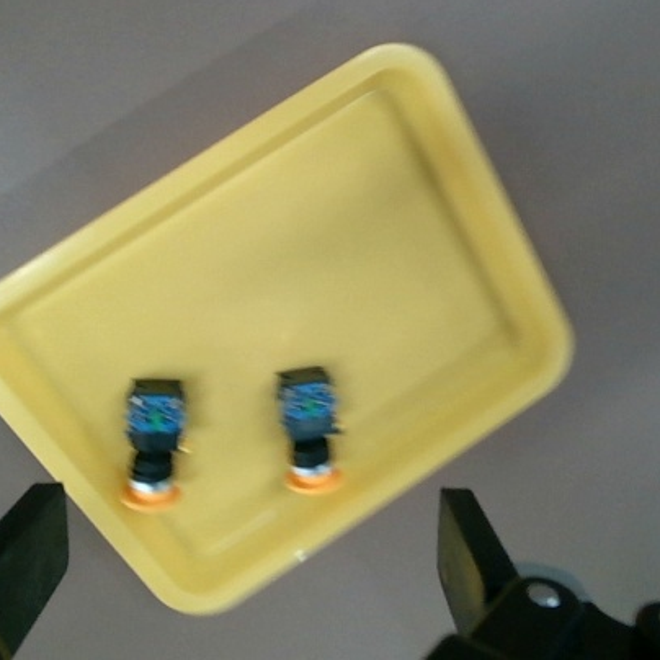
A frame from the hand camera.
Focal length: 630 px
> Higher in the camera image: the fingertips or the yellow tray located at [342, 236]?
the yellow tray located at [342, 236]
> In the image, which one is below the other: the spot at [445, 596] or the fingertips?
the spot at [445, 596]
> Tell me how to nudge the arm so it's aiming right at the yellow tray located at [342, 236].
4.0 centimetres to the right / 5.2 centimetres up
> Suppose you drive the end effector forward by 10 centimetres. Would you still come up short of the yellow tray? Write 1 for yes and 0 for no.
1
